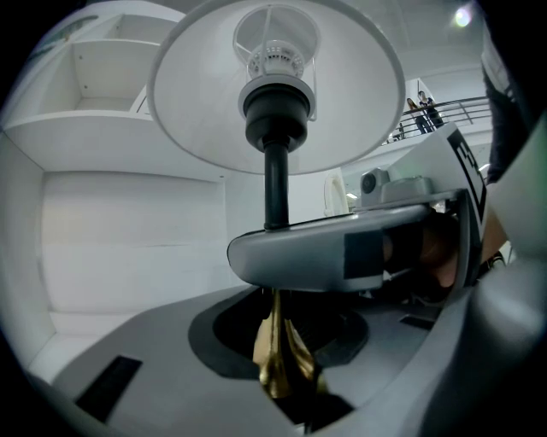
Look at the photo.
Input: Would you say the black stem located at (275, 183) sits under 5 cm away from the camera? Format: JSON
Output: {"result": false}
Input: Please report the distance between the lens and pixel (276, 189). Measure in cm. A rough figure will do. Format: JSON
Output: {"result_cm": 8}
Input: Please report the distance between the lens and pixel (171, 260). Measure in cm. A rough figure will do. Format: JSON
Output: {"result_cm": 32}
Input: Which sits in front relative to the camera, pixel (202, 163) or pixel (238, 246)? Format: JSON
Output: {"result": "pixel (238, 246)"}
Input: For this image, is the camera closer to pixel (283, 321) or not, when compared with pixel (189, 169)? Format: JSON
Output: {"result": true}
